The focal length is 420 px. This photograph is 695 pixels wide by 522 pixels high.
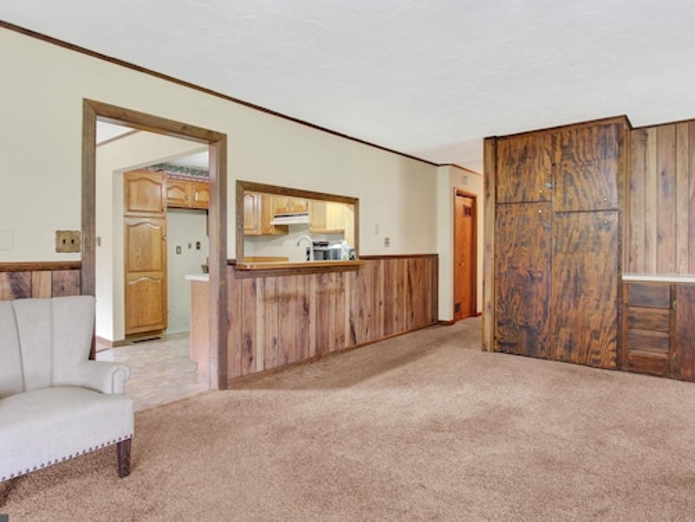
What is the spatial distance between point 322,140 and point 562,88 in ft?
7.55

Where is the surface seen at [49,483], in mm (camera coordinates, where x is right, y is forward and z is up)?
(-1463, 2140, -1092)

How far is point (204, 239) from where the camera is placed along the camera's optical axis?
22.6 feet

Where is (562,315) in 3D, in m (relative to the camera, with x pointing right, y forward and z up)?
(2.21, 4.30, -0.56)

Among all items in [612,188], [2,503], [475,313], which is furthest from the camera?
[475,313]

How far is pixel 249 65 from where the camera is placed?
2.91 metres

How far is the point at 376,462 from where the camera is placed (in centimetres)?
230

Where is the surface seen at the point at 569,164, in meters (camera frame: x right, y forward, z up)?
(2.27, 4.24, 0.99)

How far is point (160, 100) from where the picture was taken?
310 cm

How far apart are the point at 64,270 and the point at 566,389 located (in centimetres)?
379

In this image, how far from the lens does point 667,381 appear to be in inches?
146

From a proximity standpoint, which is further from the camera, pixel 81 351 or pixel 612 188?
pixel 612 188

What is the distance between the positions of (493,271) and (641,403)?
1935mm

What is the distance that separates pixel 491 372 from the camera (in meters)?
3.95

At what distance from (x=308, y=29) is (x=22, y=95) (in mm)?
1712

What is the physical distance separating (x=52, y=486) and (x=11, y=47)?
2.40m

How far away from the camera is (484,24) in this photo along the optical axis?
2333mm

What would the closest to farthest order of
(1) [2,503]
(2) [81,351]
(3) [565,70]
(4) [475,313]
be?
(1) [2,503]
(2) [81,351]
(3) [565,70]
(4) [475,313]

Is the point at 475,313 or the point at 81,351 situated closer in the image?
the point at 81,351

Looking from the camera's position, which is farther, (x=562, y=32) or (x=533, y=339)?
(x=533, y=339)

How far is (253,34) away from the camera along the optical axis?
2472 millimetres

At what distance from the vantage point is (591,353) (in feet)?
13.6

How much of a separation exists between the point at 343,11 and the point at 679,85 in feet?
9.19
